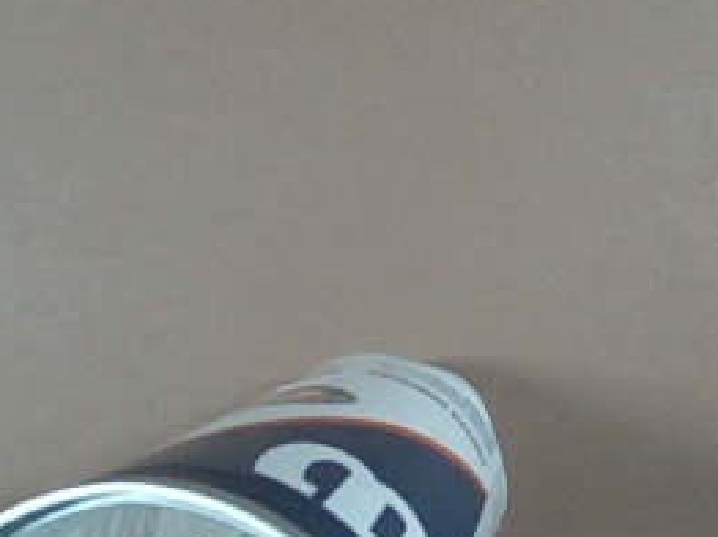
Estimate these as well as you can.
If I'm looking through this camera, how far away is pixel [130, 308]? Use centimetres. 37.5 cm
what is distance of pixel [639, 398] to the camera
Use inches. 13.9 in
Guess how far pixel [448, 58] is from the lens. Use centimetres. 36.7 cm
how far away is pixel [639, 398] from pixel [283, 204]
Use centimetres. 13.8 cm
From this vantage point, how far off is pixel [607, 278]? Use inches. 14.0 in
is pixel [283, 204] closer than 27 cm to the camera no
